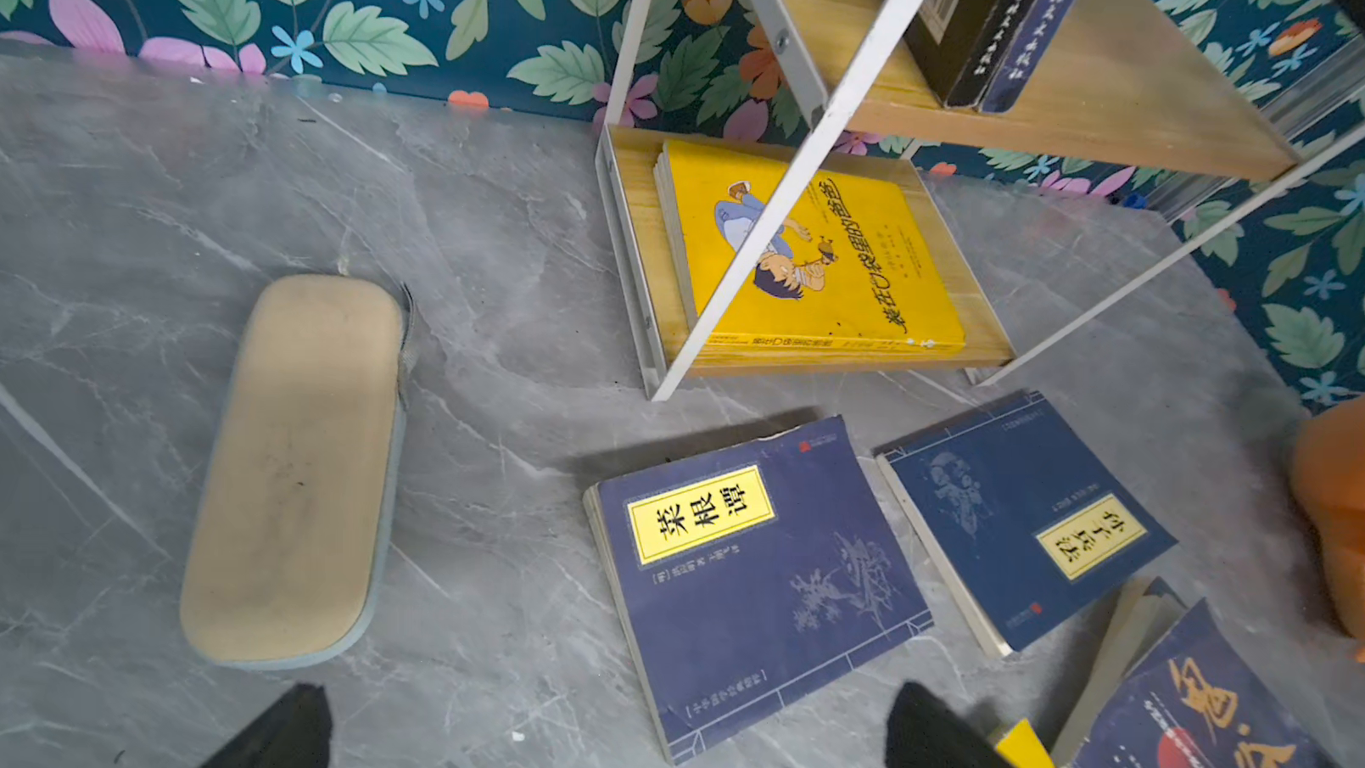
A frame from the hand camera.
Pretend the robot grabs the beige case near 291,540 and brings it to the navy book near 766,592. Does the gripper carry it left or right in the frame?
Right.
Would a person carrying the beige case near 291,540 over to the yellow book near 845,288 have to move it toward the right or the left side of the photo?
Right.
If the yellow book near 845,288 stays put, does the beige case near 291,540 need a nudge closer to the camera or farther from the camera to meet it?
Farther.
